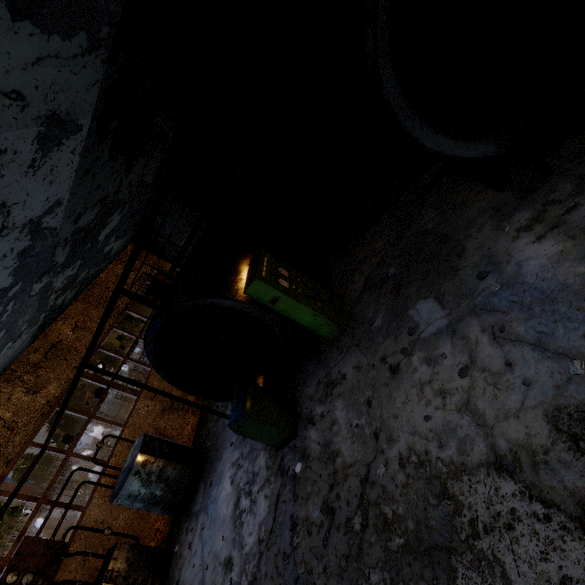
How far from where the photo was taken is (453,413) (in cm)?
379

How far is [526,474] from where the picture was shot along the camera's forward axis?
291 cm

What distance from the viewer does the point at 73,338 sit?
39.3 feet

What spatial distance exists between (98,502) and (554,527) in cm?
1143

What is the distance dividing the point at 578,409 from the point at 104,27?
888cm

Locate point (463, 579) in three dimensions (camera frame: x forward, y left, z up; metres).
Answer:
(2.92, -1.71, -2.87)

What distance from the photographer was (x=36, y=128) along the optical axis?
5047 mm

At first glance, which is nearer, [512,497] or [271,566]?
[512,497]

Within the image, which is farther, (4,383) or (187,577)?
(4,383)

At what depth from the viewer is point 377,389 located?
5055mm

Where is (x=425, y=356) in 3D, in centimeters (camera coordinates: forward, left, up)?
(458, -208, -99)

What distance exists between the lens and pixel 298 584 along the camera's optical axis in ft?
14.7

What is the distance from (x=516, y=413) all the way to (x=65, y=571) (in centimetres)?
1137

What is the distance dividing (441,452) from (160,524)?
1024 cm

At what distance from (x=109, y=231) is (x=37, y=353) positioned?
5322 mm

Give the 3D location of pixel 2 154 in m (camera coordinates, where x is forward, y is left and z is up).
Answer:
(4.66, 4.62, 2.20)

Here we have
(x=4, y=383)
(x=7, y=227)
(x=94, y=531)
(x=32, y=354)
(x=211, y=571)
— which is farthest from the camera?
(x=32, y=354)

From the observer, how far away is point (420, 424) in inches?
161

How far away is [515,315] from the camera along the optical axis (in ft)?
12.3

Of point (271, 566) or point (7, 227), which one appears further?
point (7, 227)

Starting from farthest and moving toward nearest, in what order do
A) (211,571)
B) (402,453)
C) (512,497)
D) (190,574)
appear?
(190,574)
(211,571)
(402,453)
(512,497)

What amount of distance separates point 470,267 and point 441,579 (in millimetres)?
3997

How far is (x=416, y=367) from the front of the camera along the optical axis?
15.1 ft
